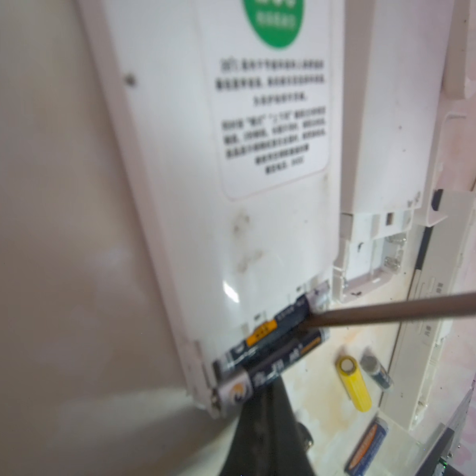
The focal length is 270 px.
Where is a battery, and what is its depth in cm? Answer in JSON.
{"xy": [254, 377], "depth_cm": 7.1}
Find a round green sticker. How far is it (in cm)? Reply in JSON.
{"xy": [275, 17], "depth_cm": 5.0}
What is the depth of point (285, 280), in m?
0.068
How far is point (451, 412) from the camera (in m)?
0.459
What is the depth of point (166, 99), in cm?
4.2
